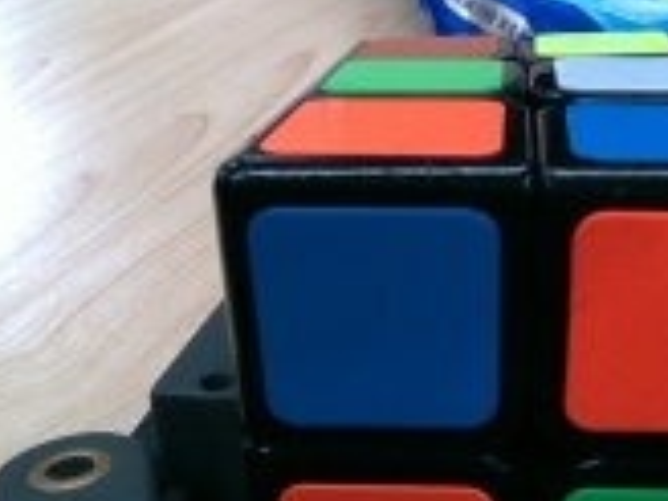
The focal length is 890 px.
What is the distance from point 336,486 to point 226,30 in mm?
300

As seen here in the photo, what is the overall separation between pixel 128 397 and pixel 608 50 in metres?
0.178

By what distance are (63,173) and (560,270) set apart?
0.260 metres

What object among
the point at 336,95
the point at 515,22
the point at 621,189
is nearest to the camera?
the point at 621,189

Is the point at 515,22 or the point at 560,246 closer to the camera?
the point at 560,246

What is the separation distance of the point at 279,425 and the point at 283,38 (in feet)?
0.956

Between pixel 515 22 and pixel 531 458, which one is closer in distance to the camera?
pixel 531 458

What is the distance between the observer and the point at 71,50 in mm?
344

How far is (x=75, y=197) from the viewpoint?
0.290 metres

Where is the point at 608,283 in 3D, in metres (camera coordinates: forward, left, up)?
(0.058, -0.019, -0.002)

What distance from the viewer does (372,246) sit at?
6.1 centimetres

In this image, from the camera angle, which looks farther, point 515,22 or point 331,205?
point 515,22

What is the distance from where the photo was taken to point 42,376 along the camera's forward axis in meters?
0.245

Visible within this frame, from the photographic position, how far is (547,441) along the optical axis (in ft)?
0.209

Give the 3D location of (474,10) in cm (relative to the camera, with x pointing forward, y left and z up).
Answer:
(30.0, -4.8, 8.2)

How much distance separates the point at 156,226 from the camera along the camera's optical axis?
11.03 inches

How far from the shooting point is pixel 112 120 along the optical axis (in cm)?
31.5

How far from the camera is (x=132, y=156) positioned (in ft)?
0.990

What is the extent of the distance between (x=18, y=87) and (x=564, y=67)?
0.916ft

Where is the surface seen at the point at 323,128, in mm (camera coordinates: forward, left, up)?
(68, 0, 9)

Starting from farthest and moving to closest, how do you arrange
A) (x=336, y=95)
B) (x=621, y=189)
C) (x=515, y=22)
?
(x=515, y=22) → (x=336, y=95) → (x=621, y=189)

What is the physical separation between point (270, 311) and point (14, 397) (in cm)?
19.4

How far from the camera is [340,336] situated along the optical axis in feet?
0.211
